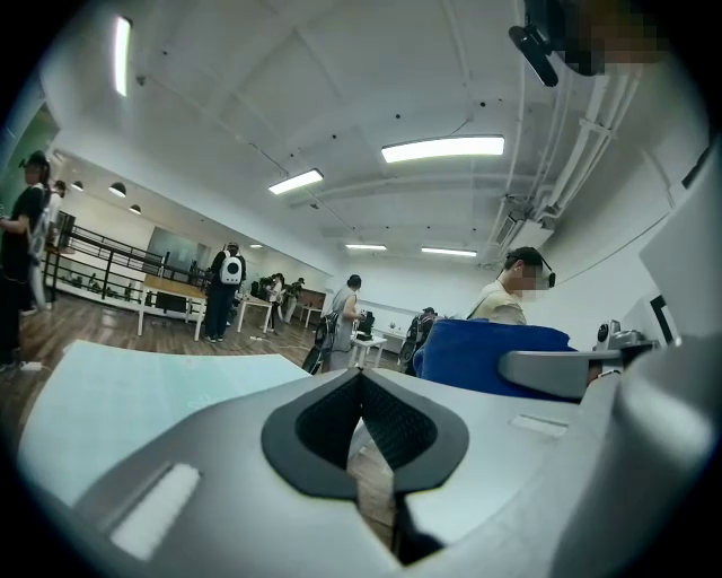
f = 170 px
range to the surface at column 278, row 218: 4.19 metres
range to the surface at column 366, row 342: 2.42 metres
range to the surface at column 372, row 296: 5.77 metres
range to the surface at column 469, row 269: 4.59 metres
